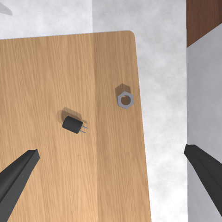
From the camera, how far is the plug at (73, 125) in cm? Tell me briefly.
It's roughly 33.4 centimetres from the lens.
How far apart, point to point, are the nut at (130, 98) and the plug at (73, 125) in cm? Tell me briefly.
Just about 15.1 centimetres.
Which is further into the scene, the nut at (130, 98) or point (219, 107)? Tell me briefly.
Point (219, 107) is more distant.
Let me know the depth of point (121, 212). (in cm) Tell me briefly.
That's 37.5 centimetres.
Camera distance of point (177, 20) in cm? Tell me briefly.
Maybe 36.9 centimetres.
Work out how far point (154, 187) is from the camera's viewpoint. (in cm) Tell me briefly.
I'd estimate 37.9 centimetres.
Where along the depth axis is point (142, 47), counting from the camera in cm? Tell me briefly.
Somewhere near 36.7 centimetres.
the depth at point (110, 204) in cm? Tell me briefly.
Estimated at 37.3 centimetres.
